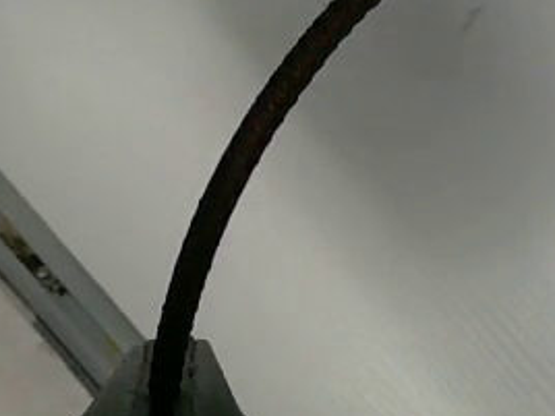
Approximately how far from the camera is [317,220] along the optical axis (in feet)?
1.108

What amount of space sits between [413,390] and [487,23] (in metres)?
0.148

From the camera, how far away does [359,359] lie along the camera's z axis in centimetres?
33.1

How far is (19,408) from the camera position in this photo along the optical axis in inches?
13.55

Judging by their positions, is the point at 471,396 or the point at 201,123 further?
the point at 201,123

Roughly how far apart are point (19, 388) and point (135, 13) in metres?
0.170

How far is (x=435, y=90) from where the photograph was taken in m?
0.337

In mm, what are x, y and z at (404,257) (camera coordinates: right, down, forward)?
(50, 20, 332)

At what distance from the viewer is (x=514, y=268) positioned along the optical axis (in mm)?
327

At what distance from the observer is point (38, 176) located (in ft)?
1.159

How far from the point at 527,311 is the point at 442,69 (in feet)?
0.332

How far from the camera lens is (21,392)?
1.131 feet

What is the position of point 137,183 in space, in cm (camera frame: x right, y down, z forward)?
(-6.0, -1.0, 34.8)

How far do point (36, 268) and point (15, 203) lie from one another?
30mm

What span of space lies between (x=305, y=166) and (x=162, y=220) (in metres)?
0.064

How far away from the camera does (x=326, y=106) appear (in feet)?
1.119

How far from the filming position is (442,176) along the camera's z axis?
33.3cm

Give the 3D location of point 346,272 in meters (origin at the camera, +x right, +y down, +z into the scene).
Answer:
(0.027, 0.026, 0.335)

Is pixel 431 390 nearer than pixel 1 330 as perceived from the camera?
Yes

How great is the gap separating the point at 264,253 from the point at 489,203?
0.091 meters
